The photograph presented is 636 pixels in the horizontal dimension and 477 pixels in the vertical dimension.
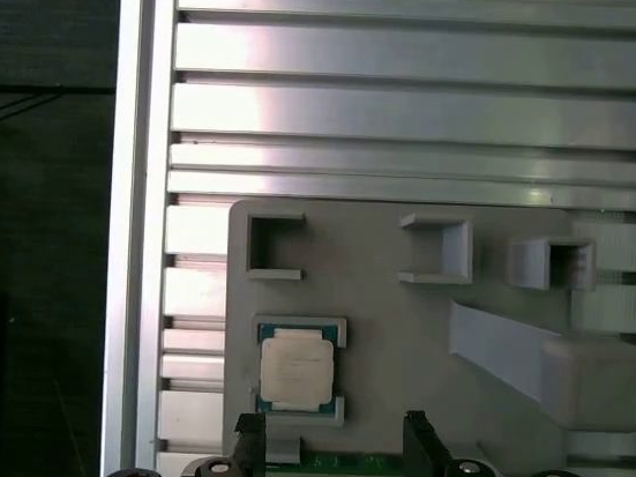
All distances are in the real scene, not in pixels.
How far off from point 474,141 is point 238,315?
7.44 inches

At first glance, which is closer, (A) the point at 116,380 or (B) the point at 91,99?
(A) the point at 116,380

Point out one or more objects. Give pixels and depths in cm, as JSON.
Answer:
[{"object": "cpu", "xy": [297, 370], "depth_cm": 27.0}, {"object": "thin green memory stick", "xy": [333, 462], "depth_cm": 27.1}]

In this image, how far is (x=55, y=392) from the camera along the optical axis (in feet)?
3.597

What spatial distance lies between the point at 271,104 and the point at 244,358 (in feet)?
0.536

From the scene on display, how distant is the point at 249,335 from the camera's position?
0.935 feet

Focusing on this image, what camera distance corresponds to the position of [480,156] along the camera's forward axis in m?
0.301

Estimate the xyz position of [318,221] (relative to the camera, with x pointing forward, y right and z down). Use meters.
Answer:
(0.290, 0.000, -0.011)

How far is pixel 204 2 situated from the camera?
0.302 metres

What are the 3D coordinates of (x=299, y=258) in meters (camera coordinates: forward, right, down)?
(0.289, -0.012, 0.012)

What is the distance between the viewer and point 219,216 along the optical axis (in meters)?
0.296

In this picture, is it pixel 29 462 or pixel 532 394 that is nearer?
pixel 532 394

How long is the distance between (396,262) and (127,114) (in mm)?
198

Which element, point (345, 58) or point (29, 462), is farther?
point (29, 462)

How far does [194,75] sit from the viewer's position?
0.301m

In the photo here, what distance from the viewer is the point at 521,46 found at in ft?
0.995

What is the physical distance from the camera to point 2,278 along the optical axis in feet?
3.660

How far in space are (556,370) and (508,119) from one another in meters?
0.196
